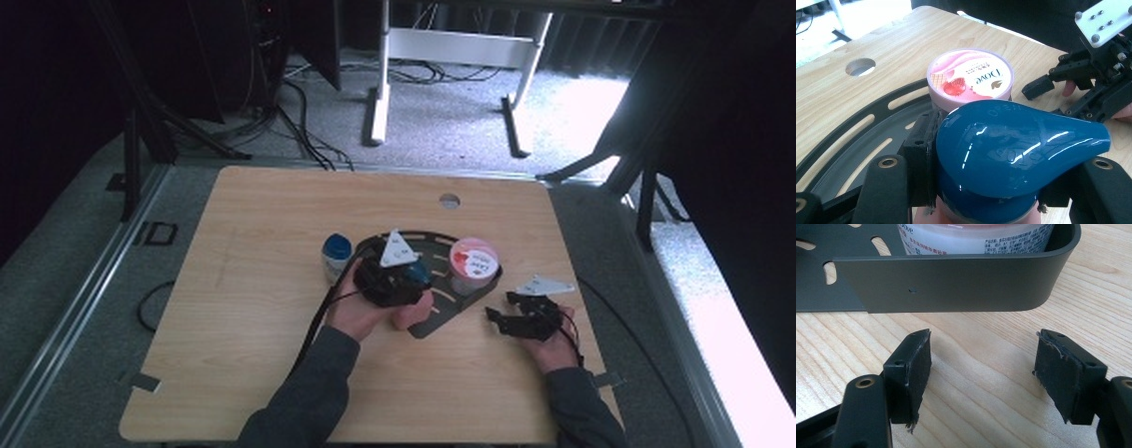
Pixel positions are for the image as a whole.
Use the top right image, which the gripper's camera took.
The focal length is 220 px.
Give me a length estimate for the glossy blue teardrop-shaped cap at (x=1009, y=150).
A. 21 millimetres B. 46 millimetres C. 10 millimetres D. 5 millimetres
B
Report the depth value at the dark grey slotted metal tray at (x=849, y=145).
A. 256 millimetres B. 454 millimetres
A
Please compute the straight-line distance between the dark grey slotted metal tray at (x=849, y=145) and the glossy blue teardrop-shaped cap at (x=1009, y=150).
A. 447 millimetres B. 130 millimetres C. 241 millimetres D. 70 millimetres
C
